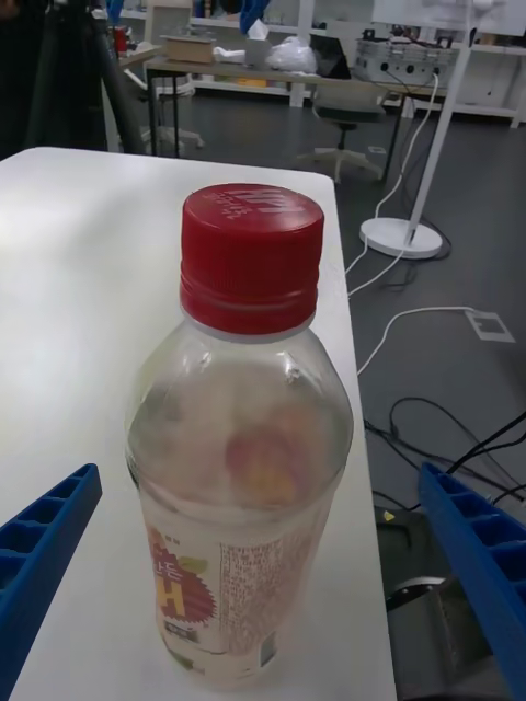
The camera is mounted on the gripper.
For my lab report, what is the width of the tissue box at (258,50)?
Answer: Probably around 4.7 in.
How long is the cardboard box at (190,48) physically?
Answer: Best guess, 9.8 in.
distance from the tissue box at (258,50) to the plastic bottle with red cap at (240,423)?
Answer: Estimated: 107.8 in.
